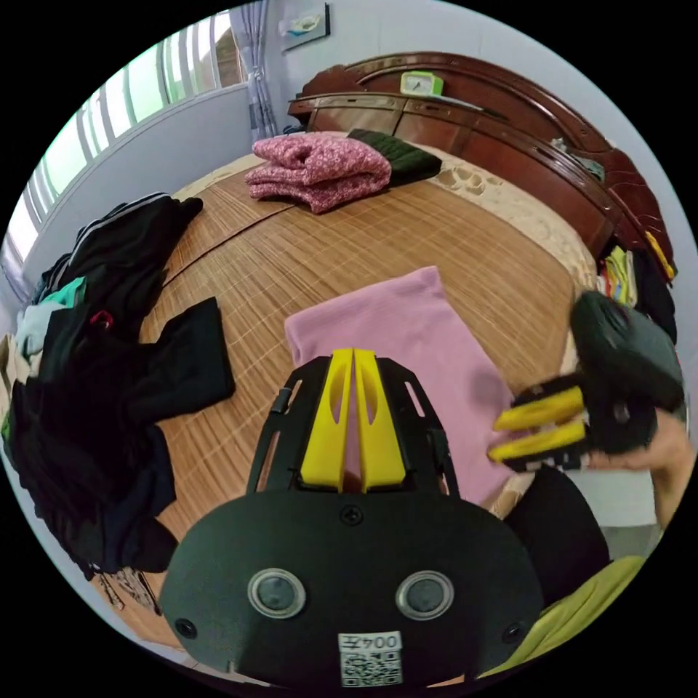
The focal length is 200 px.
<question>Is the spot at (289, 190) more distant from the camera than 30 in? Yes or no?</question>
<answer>no</answer>
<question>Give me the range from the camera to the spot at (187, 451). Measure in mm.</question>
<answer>approximately 288 mm</answer>
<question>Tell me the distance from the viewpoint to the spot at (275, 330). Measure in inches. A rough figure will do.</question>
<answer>approximately 15 in</answer>
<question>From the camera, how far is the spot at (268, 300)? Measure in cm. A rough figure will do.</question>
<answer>approximately 41 cm</answer>
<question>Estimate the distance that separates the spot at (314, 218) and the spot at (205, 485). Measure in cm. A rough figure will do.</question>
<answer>approximately 72 cm</answer>
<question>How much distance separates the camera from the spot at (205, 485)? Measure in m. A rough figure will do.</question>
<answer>approximately 0.27 m</answer>
